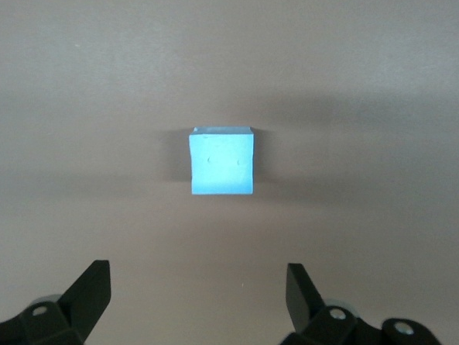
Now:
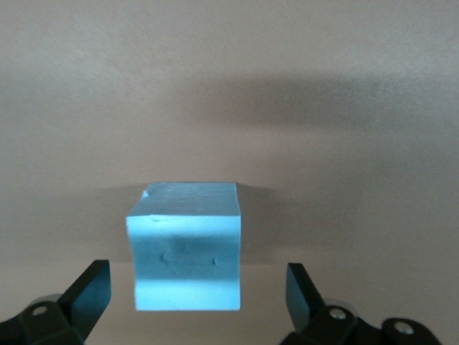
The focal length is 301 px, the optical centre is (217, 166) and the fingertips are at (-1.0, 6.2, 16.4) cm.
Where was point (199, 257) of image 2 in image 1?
[230, 159]
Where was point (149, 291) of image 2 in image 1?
[199, 182]
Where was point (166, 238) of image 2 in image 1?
[211, 148]
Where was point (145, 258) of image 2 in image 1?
[198, 160]
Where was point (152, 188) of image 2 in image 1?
[198, 128]
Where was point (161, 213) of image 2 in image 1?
[208, 133]
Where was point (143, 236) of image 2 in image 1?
[198, 147]
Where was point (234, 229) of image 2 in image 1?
[250, 142]
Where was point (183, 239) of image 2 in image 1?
[220, 149]
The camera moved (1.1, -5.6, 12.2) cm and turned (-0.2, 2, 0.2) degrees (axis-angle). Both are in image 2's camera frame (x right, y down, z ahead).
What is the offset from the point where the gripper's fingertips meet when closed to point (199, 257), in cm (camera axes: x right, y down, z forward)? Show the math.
Same point in image 1: (230, 159)
Lens distortion: small
Corrected for the turn = (230, 159) rotated by (0.2, -2, -0.2) degrees = (219, 158)
Parallax in y = 158 - 257 = -99 px
Pixels from centre = 158 - 166 = -8 px
Depth = (focal length * move down - pixels from centre * move ahead) / parallax = (301 * (-5.6) - (-8) * 12.2) / (-99) = (-1685.6 - (-97.6)) / (-99) = -1588 / (-99) = 16.0 cm
Right of the camera = (x - centre x) * depth / focal length = (199 - 217) * 16.0 / 301 = -1.0 cm
Down from the camera = (y - centre y) * depth / focal length = (257 - 166) * 16.0 / 301 = 4.8 cm
From the fingertips = (right, down, depth) - fingertips = (-1.0, 4.8, 16.0) - (-1.0, 6.2, 16.4) = (0.0, -1.4, -0.4) cm
Would closing now pinch that exact spot? maybe
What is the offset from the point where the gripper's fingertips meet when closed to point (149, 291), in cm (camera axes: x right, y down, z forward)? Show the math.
Same point in image 1: (199, 182)
Lens distortion: small
Corrected for the turn = (199, 182) rotated by (0.2, -2, -0.2) degrees = (188, 181)
Parallax in y = 181 - 291 = -110 px
Pixels from centre = 181 - 166 = 15 px
Depth = (focal length * move down - pixels from centre * move ahead) / parallax = (301 * (-5.6) - 15 * 12.2) / (-110) = (-1685.6 - 183) / (-110) = -1868.6 / (-110) = 17.0 cm
Right of the camera = (x - centre x) * depth / focal length = (149 - 217) * 17.0 / 301 = -3.8 cm
Down from the camera = (y - centre y) * depth / focal length = (291 - 166) * 17.0 / 301 = 7.1 cm
From the fingertips = (right, down, depth) - fingertips = (-3.8, 7.1, 17.0) - (-1.0, 6.2, 16.4) = (-2.8, 0.9, 0.6) cm
Would closing now pinch that exact spot? maybe
